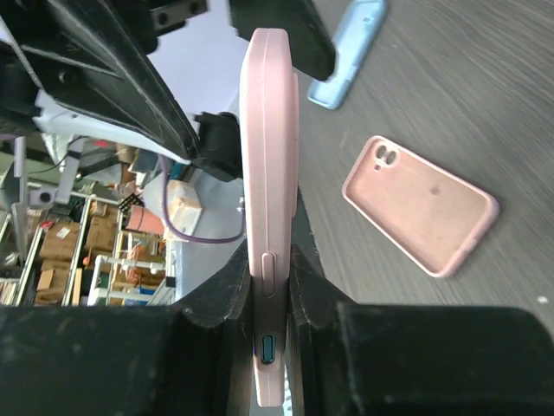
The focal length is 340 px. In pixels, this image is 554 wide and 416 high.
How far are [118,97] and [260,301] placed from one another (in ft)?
0.333

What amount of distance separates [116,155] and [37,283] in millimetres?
2769

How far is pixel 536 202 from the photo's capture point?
246 millimetres

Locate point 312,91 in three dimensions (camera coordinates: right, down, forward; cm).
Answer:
(5.2, -17.8, 51.9)

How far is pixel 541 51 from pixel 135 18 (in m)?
0.299

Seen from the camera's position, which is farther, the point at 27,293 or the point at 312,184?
the point at 27,293

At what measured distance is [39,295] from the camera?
3.190 meters

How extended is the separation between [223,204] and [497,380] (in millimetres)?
713

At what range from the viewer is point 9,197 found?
1.979ft

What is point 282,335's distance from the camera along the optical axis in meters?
0.108

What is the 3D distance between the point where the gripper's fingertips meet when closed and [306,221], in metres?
0.325

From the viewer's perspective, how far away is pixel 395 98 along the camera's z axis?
1.266 feet

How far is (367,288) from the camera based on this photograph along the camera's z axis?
35.8cm

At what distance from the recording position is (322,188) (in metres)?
0.461

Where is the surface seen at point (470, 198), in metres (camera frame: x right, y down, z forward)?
(0.161, -0.008, 0.282)

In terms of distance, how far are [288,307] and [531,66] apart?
299 mm

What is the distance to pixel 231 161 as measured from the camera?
0.486 meters

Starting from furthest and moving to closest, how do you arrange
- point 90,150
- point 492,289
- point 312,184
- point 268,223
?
1. point 90,150
2. point 312,184
3. point 492,289
4. point 268,223

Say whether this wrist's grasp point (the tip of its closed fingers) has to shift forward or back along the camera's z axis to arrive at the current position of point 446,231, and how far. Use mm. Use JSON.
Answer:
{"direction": "forward", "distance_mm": 145}

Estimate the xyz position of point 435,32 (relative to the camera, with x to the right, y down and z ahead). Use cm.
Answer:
(16.9, -18.7, 35.9)

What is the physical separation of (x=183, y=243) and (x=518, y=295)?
77.3 cm

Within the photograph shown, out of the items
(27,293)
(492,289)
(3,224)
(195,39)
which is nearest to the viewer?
(492,289)

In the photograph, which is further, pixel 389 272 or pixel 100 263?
pixel 100 263

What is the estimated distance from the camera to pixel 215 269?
0.686 m

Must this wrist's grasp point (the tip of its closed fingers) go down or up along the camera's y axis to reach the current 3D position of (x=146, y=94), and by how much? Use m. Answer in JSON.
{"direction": "up", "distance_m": 0.058}

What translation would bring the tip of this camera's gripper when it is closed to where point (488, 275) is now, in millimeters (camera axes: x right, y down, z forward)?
(166, 35, 112)

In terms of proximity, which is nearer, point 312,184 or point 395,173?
point 395,173
